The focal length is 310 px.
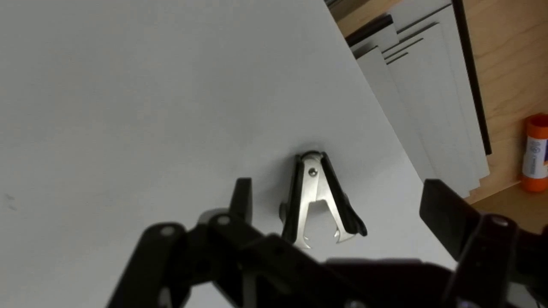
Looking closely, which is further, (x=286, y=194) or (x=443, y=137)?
(x=443, y=137)

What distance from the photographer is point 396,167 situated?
0.195 metres

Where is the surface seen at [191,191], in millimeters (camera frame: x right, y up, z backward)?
(-52, -22, -195)

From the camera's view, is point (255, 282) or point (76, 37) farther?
point (76, 37)

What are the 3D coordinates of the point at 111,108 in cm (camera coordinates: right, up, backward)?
(-8.5, 2.4, -16.2)

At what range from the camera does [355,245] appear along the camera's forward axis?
23.1 cm

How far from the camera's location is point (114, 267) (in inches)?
9.09

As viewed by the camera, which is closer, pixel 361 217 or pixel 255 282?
pixel 255 282

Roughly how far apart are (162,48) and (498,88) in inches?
14.13

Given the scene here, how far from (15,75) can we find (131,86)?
0.053 metres

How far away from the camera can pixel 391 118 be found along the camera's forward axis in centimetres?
34.1

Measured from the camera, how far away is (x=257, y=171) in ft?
0.621

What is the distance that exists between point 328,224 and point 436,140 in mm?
223

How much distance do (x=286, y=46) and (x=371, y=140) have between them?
0.074 m

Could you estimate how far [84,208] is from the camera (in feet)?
0.652

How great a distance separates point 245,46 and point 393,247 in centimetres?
18.0

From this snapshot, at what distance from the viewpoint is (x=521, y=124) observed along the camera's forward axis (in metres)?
0.377

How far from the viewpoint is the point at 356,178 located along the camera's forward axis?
197mm

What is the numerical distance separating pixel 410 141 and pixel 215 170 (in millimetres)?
258

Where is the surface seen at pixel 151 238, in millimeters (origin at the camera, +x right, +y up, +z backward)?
(-41, -27, -104)

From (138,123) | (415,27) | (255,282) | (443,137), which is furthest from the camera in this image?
(443,137)

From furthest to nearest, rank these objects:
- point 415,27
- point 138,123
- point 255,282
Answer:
point 415,27 → point 138,123 → point 255,282

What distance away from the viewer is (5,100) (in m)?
0.157
